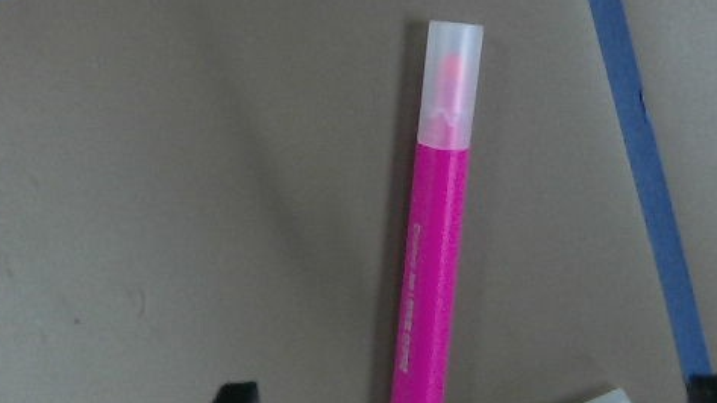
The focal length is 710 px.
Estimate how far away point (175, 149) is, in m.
0.199
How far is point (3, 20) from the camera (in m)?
0.187
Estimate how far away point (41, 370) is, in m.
0.206
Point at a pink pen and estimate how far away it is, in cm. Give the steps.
Pixel: (452, 58)
Edges: (406, 237), (459, 243)
Span in pixels = √((459 - 406)² + (243 - 237)²) = 53 px
Real span ≈ 1.5 cm
Depth = focal length · real span / span in pixels = 710 · 1.5 / 53 = 20.1 cm
